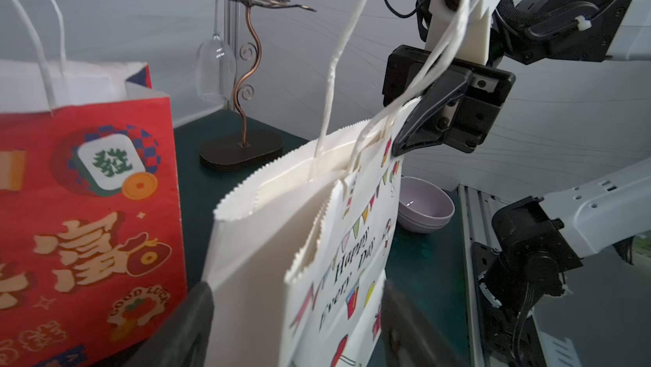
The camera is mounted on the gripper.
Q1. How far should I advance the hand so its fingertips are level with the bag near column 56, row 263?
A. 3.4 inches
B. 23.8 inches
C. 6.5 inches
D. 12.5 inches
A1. A.

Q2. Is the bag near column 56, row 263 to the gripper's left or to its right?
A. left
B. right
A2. A.

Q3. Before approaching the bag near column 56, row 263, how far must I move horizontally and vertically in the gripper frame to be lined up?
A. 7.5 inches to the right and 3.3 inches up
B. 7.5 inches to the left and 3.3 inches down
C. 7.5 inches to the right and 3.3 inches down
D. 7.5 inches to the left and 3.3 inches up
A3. B.

